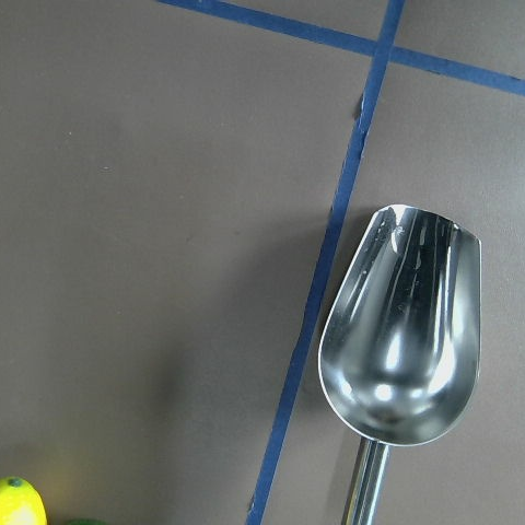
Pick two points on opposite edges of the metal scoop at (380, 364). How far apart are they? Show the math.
Real span ≈ 9.7 cm
Edges: (318, 364), (479, 364)
Apparent span = 479 − 318 = 161 px
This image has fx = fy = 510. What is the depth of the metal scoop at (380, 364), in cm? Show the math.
Distance from the camera = focal length × real span ÷ apparent span = 510 × 9.7 ÷ 161 = 30.7 cm
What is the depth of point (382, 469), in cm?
30.7
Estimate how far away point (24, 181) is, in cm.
33.7
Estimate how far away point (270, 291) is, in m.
0.340
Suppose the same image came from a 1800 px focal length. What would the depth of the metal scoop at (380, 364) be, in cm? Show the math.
Distance from the camera = focal length × real span ÷ apparent span = 1800 × 9.7 ÷ 161 = 108.4 cm
